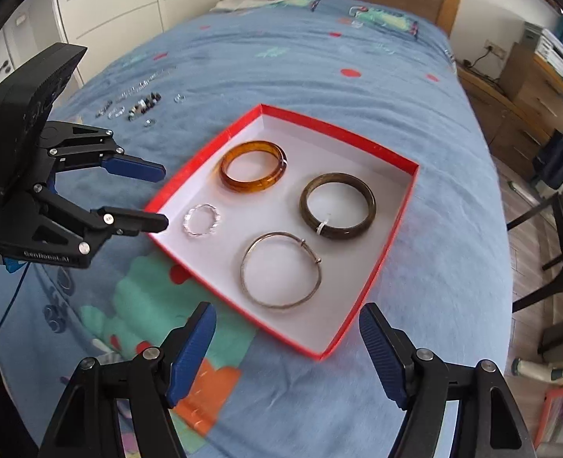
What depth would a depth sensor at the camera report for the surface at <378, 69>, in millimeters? 440 mm
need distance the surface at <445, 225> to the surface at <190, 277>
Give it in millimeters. 259 mm
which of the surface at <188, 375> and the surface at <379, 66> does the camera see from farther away The surface at <379, 66>
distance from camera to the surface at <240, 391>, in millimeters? 146 mm
